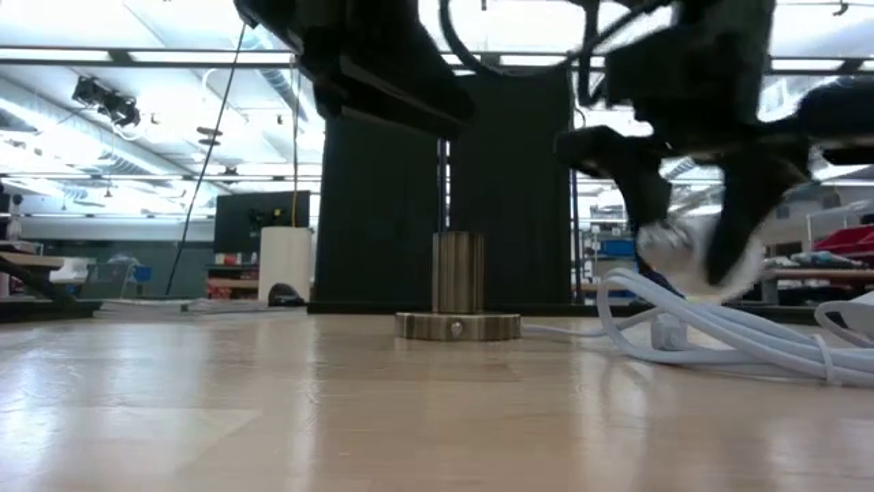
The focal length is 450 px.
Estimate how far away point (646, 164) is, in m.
0.296
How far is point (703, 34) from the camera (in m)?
0.204
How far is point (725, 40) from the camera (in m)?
0.203
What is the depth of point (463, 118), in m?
0.249
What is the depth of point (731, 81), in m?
0.237
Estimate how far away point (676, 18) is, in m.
0.275
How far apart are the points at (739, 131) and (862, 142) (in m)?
0.051
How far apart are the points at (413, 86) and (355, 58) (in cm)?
3.3
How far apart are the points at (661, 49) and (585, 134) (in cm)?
9.1
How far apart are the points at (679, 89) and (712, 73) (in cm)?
1.8
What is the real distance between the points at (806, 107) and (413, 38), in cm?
19.3
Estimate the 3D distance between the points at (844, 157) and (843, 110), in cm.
5.6
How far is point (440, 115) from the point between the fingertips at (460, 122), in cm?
2.2
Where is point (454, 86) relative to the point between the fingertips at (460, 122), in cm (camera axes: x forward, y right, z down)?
-2.8, -0.5, -1.2
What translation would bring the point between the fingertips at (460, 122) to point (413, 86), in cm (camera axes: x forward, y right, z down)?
-3.8, -2.7, -0.8
